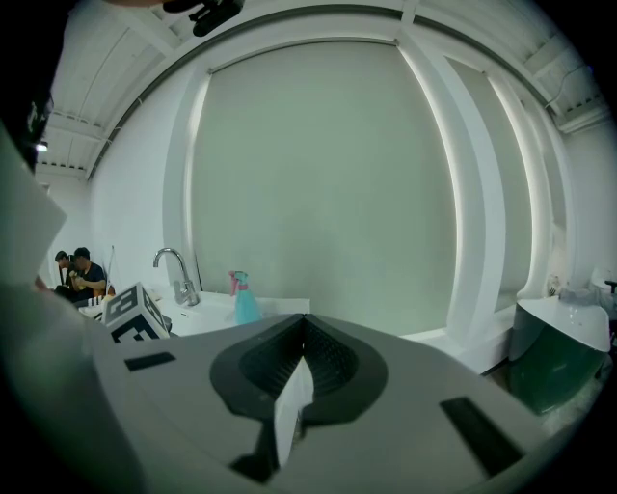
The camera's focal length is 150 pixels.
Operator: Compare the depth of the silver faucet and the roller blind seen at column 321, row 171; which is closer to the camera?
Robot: The silver faucet
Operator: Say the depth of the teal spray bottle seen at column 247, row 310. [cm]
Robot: 40.5cm
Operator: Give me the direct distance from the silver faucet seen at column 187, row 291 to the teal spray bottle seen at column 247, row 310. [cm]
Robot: 30.5cm
